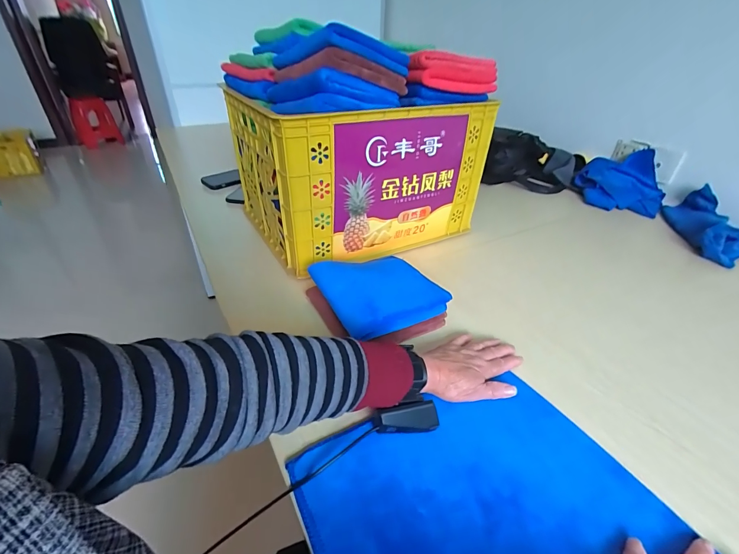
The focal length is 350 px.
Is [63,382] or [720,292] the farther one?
[720,292]

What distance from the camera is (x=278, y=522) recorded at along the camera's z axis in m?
0.648

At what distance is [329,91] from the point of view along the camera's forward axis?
1.885 feet

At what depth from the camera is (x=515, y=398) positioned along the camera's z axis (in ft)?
1.495

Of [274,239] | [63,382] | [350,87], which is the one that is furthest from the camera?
[274,239]

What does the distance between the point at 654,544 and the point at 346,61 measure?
0.722 metres

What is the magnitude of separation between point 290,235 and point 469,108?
441mm

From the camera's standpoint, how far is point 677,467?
1.296 ft

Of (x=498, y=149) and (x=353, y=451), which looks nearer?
(x=353, y=451)

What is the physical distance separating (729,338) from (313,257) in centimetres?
74.0

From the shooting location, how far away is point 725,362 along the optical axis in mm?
556

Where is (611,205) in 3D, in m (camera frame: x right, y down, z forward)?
(0.749, -0.220, 1.098)

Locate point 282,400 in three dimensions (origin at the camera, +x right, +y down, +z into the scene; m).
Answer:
(-0.075, 0.107, 0.307)

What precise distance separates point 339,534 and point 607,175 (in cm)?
130.1

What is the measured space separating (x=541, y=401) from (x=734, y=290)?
0.617 m

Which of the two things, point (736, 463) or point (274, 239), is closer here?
point (736, 463)

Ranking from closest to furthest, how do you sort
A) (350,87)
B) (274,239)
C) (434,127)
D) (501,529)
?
(501,529) < (350,87) < (434,127) < (274,239)

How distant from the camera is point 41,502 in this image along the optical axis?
154 millimetres

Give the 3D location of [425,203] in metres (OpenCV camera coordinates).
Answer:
(0.122, -0.159, 0.766)

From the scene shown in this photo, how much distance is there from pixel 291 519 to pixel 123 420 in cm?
57.3

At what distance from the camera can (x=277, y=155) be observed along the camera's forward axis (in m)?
0.598

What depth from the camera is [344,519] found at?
0.332 metres

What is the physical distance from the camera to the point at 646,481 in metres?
0.381
